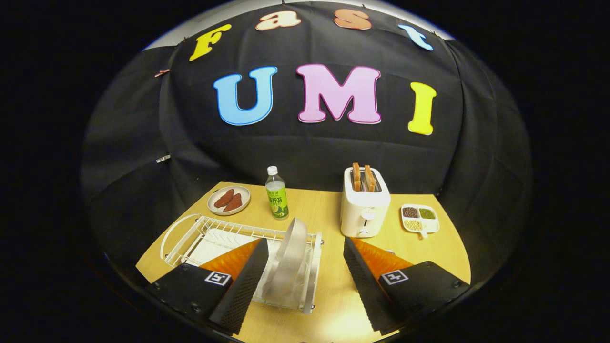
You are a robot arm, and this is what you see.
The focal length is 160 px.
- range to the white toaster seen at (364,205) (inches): 13.7
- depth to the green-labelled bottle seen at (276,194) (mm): 449
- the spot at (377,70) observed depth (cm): 43.9
